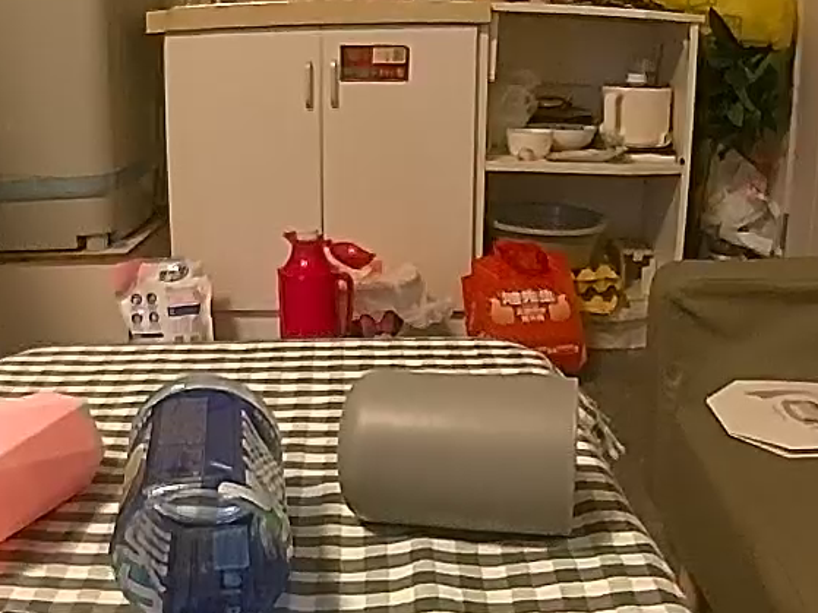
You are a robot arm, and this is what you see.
Q1. To give the grey cup more sideways clearance from the blue bottle seen at <204, 509>, which way should the grey cup be slid in the image, right or left?
1: right
2: left
A1. 1

Q2. Shifting the grey cup which way, right or left in the camera view, would widen the horizontal gap between it and the blue bottle seen at <204, 509>?
1: left
2: right
A2. 2

